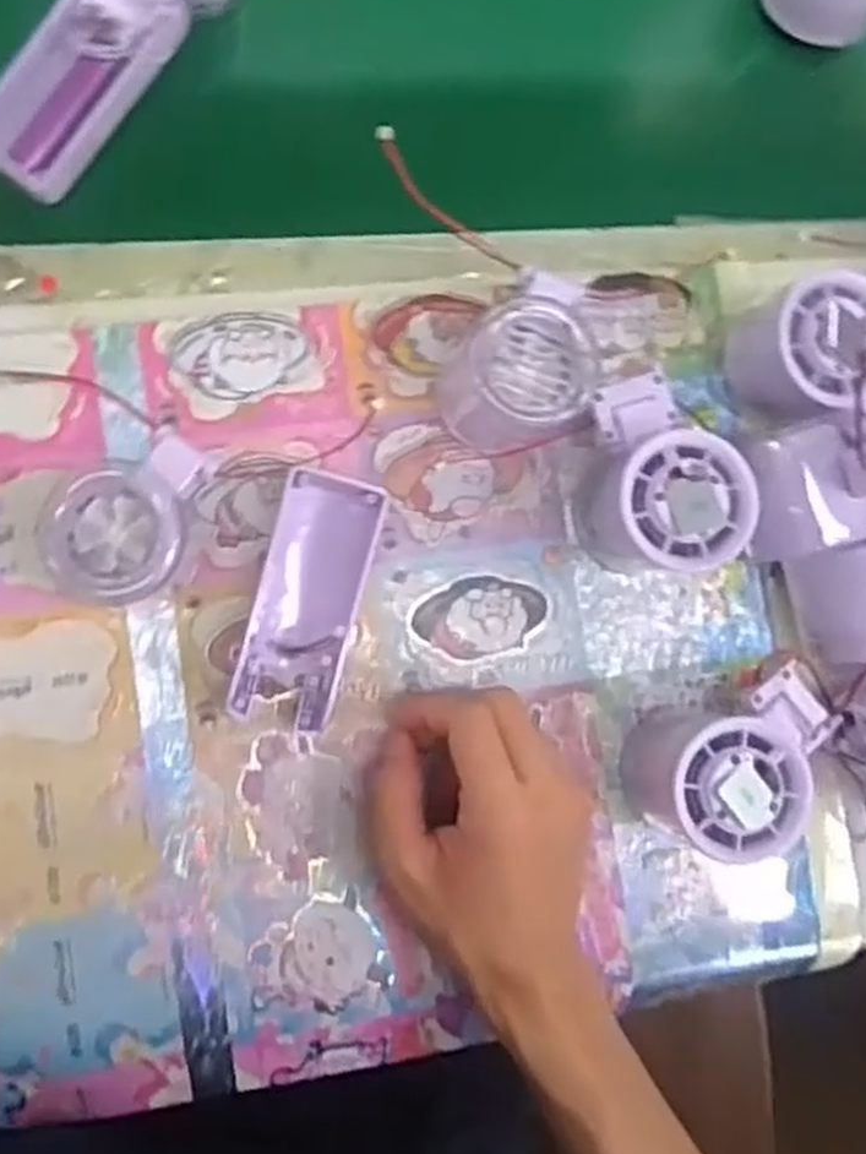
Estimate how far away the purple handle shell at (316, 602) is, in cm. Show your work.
Endpoints: (362, 481), (293, 729)
Real span: about 11.2 cm
Span in the image = sqrt((362 - 293)^2 + (729 - 481)^2) = 257 px
Focal length: about 980 px
Depth = focal length * real span / span in the image = 980 * 11.2 / 257 = 42.7 cm
